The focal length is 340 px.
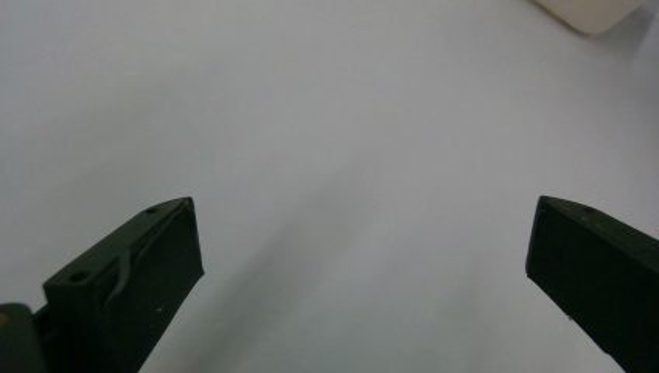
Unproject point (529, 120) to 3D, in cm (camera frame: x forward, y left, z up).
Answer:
(22.6, -13.6, 4.4)

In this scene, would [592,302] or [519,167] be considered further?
[519,167]

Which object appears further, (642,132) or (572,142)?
(642,132)

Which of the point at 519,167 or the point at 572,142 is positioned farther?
the point at 572,142

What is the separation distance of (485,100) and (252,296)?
0.19 metres

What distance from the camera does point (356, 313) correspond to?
0.15m

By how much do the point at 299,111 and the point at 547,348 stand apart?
17.2 centimetres

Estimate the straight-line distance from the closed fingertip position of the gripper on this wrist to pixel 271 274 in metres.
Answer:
0.06

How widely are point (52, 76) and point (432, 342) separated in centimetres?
21.9

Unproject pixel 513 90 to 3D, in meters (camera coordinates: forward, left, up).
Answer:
(0.236, -0.131, 0.067)

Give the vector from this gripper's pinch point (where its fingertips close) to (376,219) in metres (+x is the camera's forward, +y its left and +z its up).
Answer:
(0.056, -0.014, -0.010)

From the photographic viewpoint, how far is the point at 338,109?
0.19 meters

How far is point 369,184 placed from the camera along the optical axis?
0.18m

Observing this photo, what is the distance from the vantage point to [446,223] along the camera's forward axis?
17.6 cm

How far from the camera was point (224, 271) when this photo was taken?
0.465 ft

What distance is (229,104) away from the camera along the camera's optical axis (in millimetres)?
178

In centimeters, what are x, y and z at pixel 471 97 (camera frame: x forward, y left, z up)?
(22.3, -9.6, 5.9)

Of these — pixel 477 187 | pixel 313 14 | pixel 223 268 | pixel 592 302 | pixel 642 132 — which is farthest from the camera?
pixel 642 132

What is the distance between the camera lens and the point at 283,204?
0.16 meters

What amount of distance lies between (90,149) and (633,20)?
455 mm

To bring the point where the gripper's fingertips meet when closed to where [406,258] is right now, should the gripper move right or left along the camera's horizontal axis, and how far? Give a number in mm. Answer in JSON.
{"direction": "right", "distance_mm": 27}

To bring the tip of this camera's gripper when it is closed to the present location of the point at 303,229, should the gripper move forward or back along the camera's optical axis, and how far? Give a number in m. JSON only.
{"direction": "forward", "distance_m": 0.045}

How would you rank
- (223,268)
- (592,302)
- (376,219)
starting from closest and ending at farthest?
(592,302) < (223,268) < (376,219)

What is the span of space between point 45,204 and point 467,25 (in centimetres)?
28.5

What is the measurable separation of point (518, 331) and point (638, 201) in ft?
0.45

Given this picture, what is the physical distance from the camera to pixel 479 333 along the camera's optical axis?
155 millimetres

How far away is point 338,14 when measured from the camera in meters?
0.23
